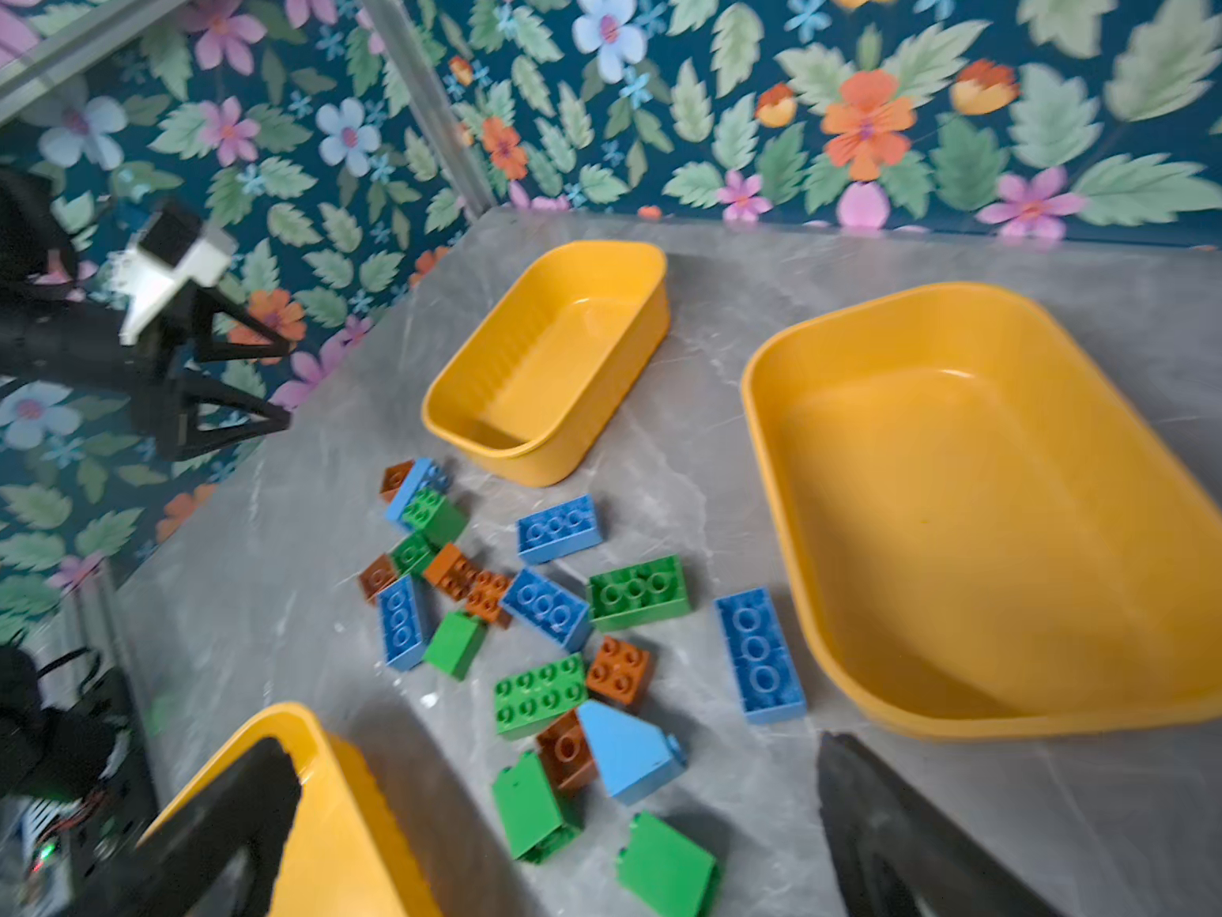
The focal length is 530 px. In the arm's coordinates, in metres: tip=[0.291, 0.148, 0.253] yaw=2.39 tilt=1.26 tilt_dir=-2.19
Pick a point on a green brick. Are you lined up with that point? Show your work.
Green brick: at (667, 870)
Where the gripper would land if lowered straight down: (735, 908)
Error right in the image ≈ -0.024 m
Error up in the image ≈ 0.011 m
Image right, in the arm's axes = (cos(yaw), sin(yaw)) = (cos(2.39), sin(2.39)) = (-0.731, 0.683)
Image up, in the arm's axes = (-sin(yaw), cos(yaw)) = (-0.683, -0.731)
Move = error right × image right + error up × image up = -0.024 × (-0.731, 0.683) + 0.011 × (-0.683, -0.731) = (0.010, -0.024) m
Target = tip + move = (0.291, 0.148) + (0.010, -0.024) = (0.301, 0.124) m
Distance to move = √(0.010² + (-0.024)²) = 0.026 m
Lined up (within 0.02 m)? 0.026 ≥ 0.02, so no
